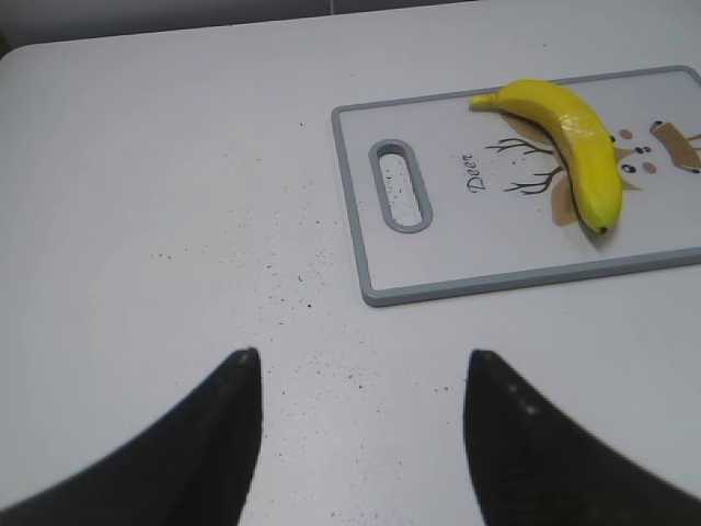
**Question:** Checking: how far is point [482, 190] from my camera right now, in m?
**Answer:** Estimated at 0.435m.

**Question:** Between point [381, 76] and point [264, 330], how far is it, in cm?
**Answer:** About 30.1cm.

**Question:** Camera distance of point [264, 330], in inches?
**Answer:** 14.6in or so.

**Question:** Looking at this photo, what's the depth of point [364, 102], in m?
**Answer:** 0.518m from the camera.

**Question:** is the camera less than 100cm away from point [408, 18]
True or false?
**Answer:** True

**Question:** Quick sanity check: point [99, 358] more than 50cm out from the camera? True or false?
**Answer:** False

